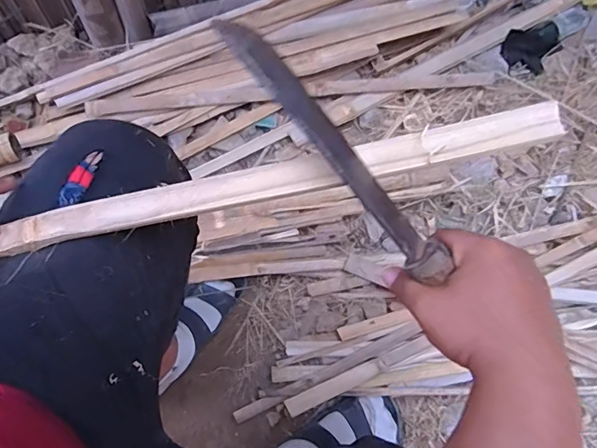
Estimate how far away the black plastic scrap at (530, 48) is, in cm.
90.8
